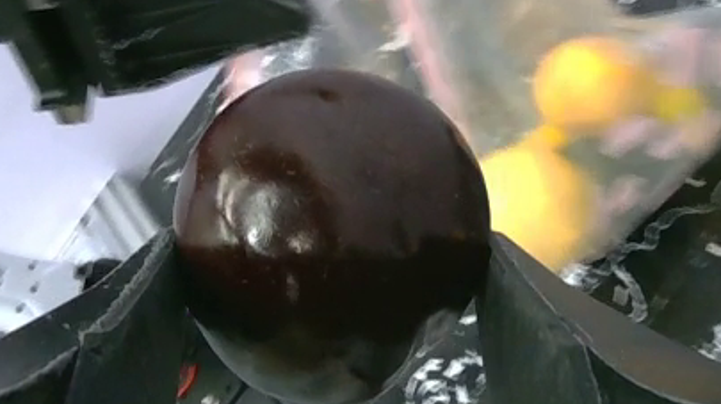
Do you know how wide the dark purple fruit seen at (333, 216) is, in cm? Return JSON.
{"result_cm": 6.2}
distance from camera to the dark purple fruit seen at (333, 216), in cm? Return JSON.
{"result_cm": 11.8}
